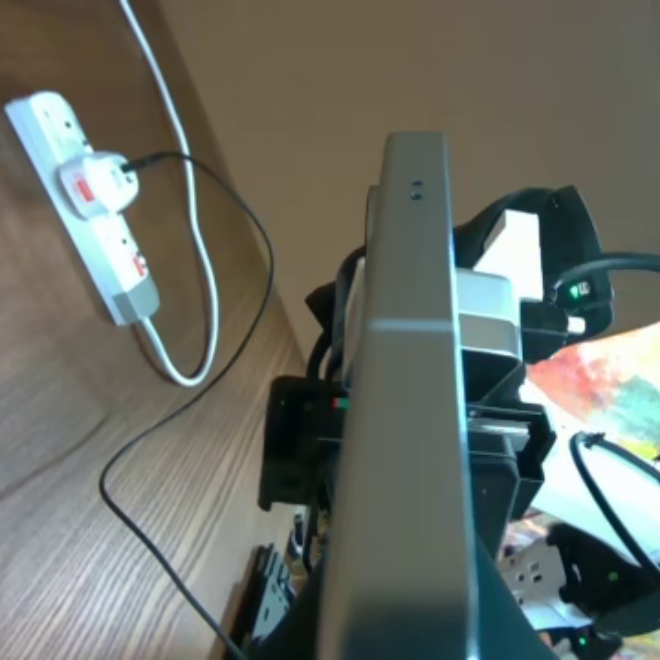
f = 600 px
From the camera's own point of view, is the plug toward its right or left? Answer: Left
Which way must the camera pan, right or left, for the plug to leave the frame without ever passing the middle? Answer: Right
